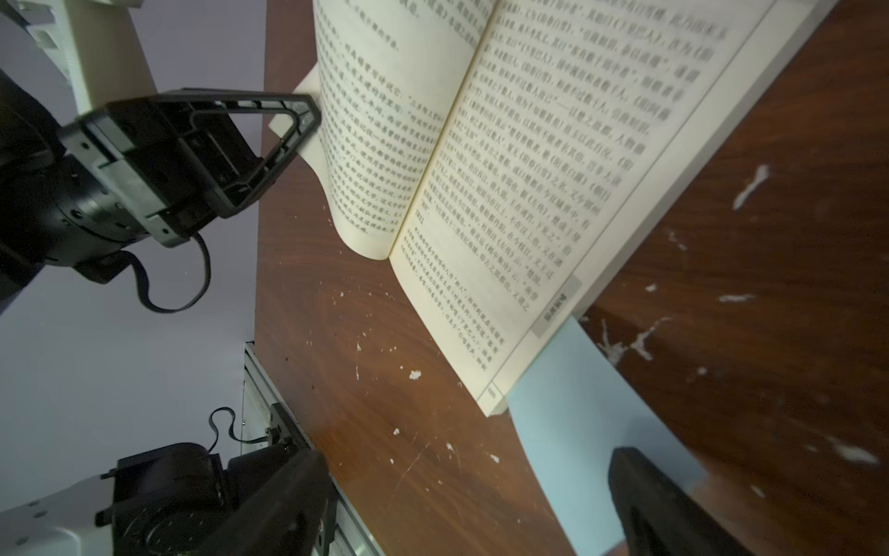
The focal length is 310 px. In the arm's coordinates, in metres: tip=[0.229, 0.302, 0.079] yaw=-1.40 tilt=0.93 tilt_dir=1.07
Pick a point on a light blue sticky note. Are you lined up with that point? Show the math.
Light blue sticky note: at (579, 412)
Where the gripper would land if lowered vertically: (557, 409)
Gap right in the image ≈ 0.010 m
Gap up in the image ≈ 0.001 m
Image right, in the arm's axes = (cos(yaw), sin(yaw)) = (cos(-1.40), sin(-1.40)) = (0.170, -0.985)
Image up, in the arm's axes = (-sin(yaw), cos(yaw)) = (0.985, 0.170)
Move = gap right × image right + gap up × image up = 0.010 × (0.170, -0.985) + 0.001 × (0.985, 0.170) = (0.003, -0.010) m
Goal = tip + move = (0.229, 0.302) + (0.003, -0.010) = (0.232, 0.292) m
Distance to move = √(0.003² + (-0.010)²) = 0.010 m
Lined up (within 0.02 m)? 0.010 < 0.02, so yes
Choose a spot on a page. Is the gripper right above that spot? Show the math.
Page: at (591, 79)
Where the gripper would land if lowered vertically: (557, 409)
Gap right in the image ≈ 0.020 m
Gap up in the image ≈ 0.130 m
Image right, in the arm's axes = (cos(yaw), sin(yaw)) = (cos(-1.40), sin(-1.40)) = (0.170, -0.985)
Image up, in the arm's axes = (-sin(yaw), cos(yaw)) = (0.985, 0.170)
Move = gap right × image right + gap up × image up = 0.020 × (0.170, -0.985) + 0.130 × (0.985, 0.170) = (0.131, 0.002) m
Goal = tip + move = (0.229, 0.302) + (0.131, 0.002) = (0.360, 0.304) m
Distance to move = √(0.131² + 0.002²) = 0.131 m
Lined up (within 0.02 m)? 0.131 ≥ 0.02, so no
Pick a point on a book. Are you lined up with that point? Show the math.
Book: at (523, 126)
Where the gripper would land if lowered vertically: (557, 409)
Gap right in the image ≈ -0.011 m
Gap up in the image ≈ 0.123 m
Image right, in the arm's axes = (cos(yaw), sin(yaw)) = (cos(-1.40), sin(-1.40)) = (0.170, -0.985)
Image up, in the arm's axes = (-sin(yaw), cos(yaw)) = (0.985, 0.170)
Move = gap right × image right + gap up × image up = -0.011 × (0.170, -0.985) + 0.123 × (0.985, 0.170) = (0.119, 0.032) m
Goal = tip + move = (0.229, 0.302) + (0.119, 0.032) = (0.348, 0.334) m
Distance to move = √(0.119² + 0.032²) = 0.123 m
Lined up (within 0.02 m)? 0.123 ≥ 0.02, so no
